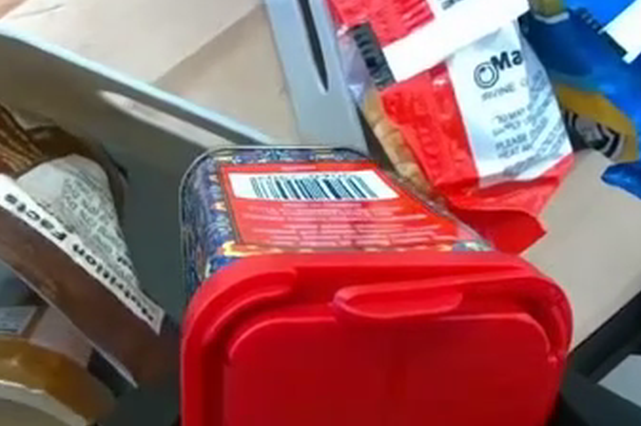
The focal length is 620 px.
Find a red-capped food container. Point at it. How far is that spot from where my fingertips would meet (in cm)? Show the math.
Where the fingertips would meet: at (347, 368), depth ≈ 11.0 cm
Red-capped food container: at (375, 331), depth ≈ 6.6 cm
Forward = object depth - fingertip depth = 6.6 - 11.0 = -4.4 cm
Right of the fingertips ≈ -0.1 cm
Down from the fingertips ≈ -1.1 cm
Total distance = sqrt(forward^2 + right^2 + down^2) = sqrt((-4.4)^2 + (-0.1)^2 + (-1.1)^2) = 4.5 cm
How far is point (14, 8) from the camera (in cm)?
19.4
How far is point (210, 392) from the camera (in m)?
0.066
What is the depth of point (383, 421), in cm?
7.0
